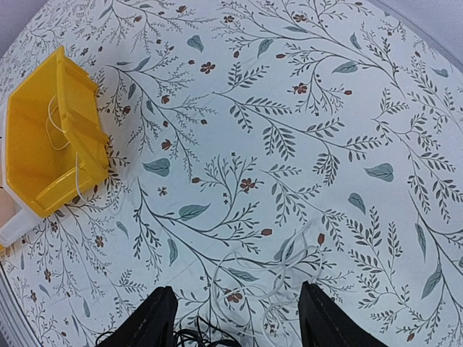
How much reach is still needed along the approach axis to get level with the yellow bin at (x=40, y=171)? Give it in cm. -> 17.0
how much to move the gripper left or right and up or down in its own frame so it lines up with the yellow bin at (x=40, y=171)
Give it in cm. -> left 25.1, down 2.1
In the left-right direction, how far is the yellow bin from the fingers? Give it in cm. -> left 25.1
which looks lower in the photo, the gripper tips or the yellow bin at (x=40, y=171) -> the gripper tips
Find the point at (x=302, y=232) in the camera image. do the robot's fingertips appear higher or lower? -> lower
